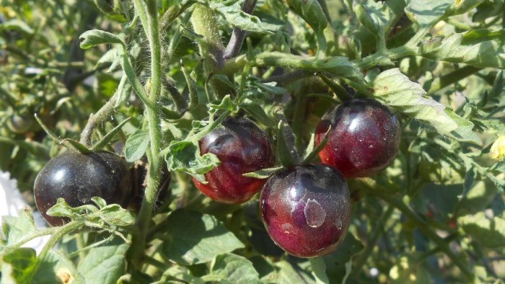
Question: Please estimate how far the dark purple tomato at (81, 182) lies from the green leaf at (420, 106).
Answer: Approximately 0.148 metres.

Question: How far does the dark purple tomato at (81, 182) extend at its longest?
Answer: Approximately 0.043 metres.

Question: Along the viewing direction, how far away is the dark purple tomato at (81, 182)?
Answer: Approximately 0.381 metres.

